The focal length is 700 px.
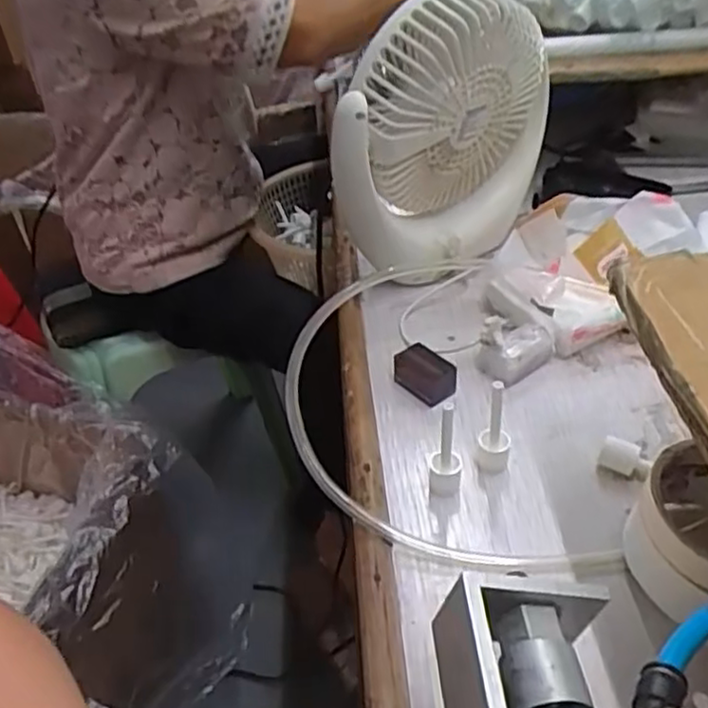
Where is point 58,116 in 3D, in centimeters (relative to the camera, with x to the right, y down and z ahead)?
(-35.6, -28.7, 83.9)

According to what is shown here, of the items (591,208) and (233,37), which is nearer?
(591,208)

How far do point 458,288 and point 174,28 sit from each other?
1.347 feet

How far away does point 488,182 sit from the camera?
594 millimetres

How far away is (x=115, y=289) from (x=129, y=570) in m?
0.407

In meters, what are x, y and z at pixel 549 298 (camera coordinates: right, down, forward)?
(0.133, -0.038, 0.475)

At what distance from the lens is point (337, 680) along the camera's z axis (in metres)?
1.003

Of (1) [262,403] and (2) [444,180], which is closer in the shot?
(2) [444,180]

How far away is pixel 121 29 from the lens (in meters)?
0.730

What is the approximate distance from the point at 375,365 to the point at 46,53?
573 mm

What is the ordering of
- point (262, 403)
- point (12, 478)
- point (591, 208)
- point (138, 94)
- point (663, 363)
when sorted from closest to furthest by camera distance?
point (663, 363)
point (591, 208)
point (138, 94)
point (12, 478)
point (262, 403)

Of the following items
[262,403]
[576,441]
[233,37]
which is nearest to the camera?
[576,441]

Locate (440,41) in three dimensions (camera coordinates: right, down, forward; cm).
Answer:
(5.9, -21.4, 47.5)

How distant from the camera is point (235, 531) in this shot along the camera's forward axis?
4.084ft

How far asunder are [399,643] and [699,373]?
0.610 feet

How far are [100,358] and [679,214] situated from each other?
831 mm

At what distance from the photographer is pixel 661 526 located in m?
0.331

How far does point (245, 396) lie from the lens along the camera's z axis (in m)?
1.556

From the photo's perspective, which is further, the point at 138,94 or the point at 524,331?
the point at 138,94

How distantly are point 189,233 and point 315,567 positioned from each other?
610 mm

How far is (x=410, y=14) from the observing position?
0.473 m

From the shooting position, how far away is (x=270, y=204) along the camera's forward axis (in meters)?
1.114

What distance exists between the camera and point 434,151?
1.698ft
